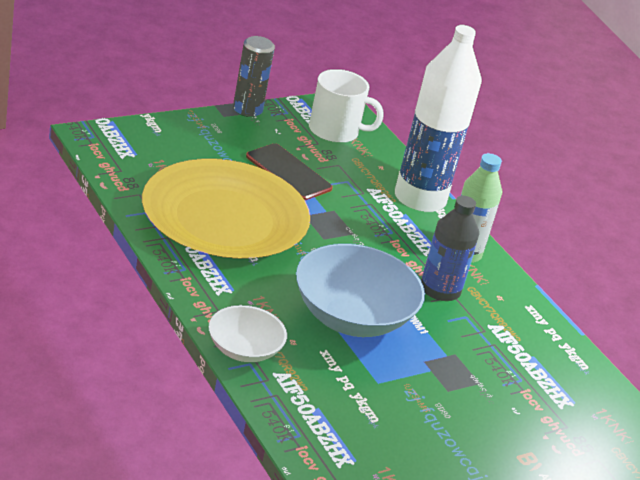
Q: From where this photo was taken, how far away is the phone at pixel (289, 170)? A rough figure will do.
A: 2.4 m
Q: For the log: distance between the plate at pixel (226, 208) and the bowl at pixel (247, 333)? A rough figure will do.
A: 0.3 m
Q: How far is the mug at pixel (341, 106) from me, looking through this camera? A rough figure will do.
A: 2.4 m
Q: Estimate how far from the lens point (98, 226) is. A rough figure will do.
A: 3.7 m
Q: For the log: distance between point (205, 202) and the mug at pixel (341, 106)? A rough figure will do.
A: 0.3 m
